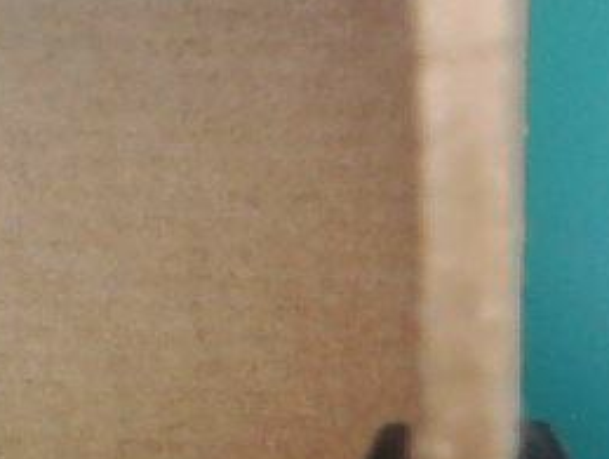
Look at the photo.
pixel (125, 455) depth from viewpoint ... 18.0 cm
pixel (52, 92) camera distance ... 17.3 cm
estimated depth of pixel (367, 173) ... 16.5 cm
